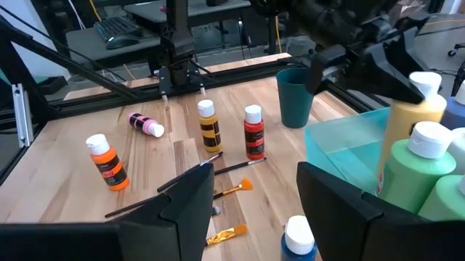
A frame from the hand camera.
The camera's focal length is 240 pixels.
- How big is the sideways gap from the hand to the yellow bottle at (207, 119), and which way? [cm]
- 6.4 centimetres to the left.
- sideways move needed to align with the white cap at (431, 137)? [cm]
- 15.2 centimetres to the right.
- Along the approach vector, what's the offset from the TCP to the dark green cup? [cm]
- 34.6 centimetres.
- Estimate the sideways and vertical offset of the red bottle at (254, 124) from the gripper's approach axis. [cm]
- 1.7 centimetres to the right and 7.1 centimetres down.
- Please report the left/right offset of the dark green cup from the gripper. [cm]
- 10.0 centimetres to the right.
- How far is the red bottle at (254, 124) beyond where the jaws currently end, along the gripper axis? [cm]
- 27.0 centimetres.
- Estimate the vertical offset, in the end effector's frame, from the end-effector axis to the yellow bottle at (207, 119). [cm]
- 7.1 centimetres down.
